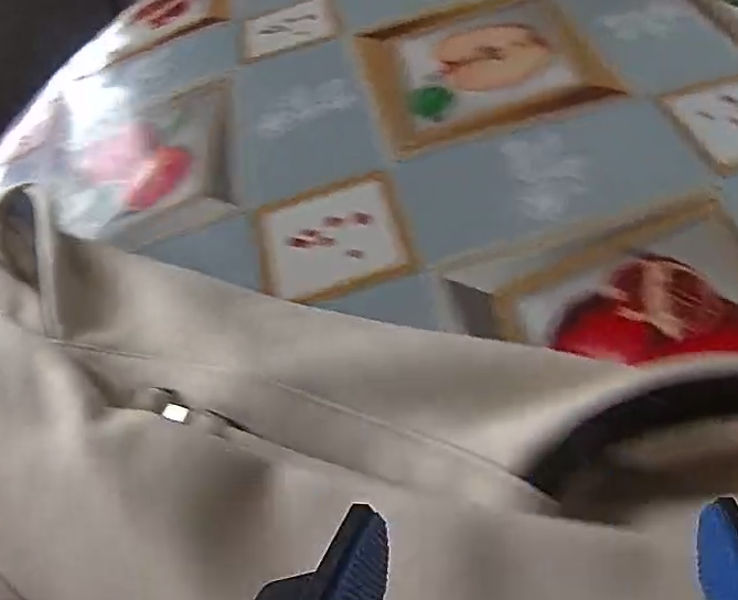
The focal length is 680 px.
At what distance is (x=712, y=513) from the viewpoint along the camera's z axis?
95mm

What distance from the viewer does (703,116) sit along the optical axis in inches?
11.68

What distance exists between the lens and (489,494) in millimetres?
179

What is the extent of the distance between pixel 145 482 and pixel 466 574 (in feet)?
0.342

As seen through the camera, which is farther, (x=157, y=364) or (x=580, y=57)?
(x=580, y=57)

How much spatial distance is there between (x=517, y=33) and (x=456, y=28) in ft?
0.125

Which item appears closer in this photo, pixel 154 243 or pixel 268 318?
pixel 268 318

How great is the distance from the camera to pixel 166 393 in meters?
0.218

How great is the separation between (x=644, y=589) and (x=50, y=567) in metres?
0.186

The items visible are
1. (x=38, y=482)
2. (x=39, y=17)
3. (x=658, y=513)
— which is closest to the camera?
(x=658, y=513)

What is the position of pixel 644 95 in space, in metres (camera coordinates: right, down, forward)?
(0.136, -0.108, 0.315)

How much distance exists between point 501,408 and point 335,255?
0.119m

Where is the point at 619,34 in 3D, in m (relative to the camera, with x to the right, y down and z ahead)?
(0.137, -0.158, 0.354)

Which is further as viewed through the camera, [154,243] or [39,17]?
[39,17]

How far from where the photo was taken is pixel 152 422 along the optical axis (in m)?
0.211

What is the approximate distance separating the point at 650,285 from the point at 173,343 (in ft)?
0.594

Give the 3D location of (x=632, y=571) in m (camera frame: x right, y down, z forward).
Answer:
(0.067, 0.072, 0.157)

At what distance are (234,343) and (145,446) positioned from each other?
4.6 cm

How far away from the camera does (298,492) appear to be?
0.634ft

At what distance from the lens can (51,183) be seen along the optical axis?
0.380 meters

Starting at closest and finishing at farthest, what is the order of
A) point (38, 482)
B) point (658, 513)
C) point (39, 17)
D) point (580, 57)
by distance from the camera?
1. point (658, 513)
2. point (38, 482)
3. point (580, 57)
4. point (39, 17)

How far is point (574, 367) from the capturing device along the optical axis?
21.2 centimetres

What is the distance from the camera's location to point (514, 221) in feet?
0.929
